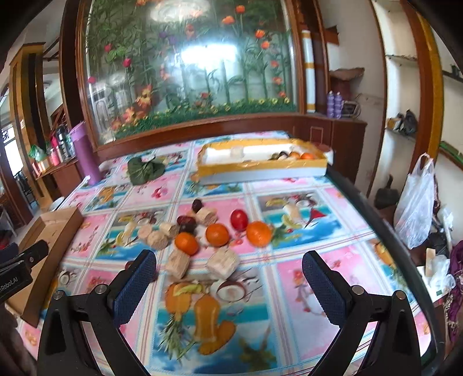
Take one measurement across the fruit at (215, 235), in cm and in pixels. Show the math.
Real size ≈ 3.2 cm
Edge pixels: (206, 239), (228, 230)
Apparent size = √((228 - 206)² + (239 - 230)²) = 24 px
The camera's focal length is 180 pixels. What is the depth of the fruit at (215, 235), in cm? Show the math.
Distance = focal length × real size / apparent size = 180 × 3.2 / 24 = 24.0 cm
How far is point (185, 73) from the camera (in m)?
1.07
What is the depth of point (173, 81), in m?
1.09
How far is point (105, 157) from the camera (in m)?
1.26
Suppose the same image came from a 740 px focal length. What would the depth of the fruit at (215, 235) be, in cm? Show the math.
Distance = focal length × real size / apparent size = 740 × 3.2 / 24 = 98.7 cm
